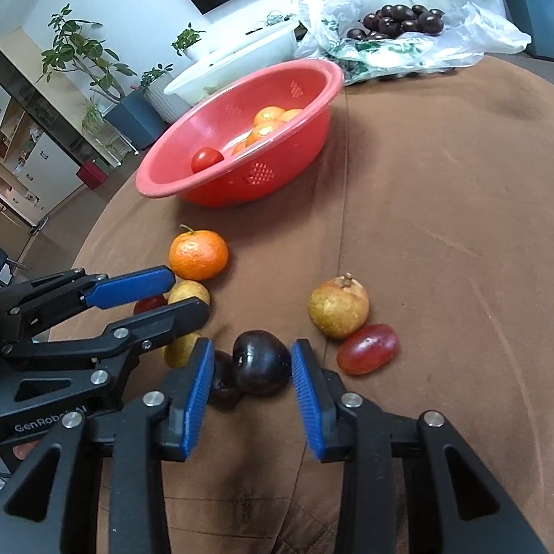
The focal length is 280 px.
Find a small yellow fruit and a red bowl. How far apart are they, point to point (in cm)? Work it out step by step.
Small yellow fruit: at (183, 289), depth ≈ 16.7 cm
Red bowl: at (309, 84), depth ≈ 21.1 cm
Offset across the image ≈ 20.6 cm
Depth offset = 21.1 - 16.7 = 4.4 cm
Distance = √(offset across the image² + depth offset²) = √(20.6² + 4.4²) = 21.1 cm
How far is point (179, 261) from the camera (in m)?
0.174
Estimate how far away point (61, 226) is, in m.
2.807
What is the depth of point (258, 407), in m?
0.126
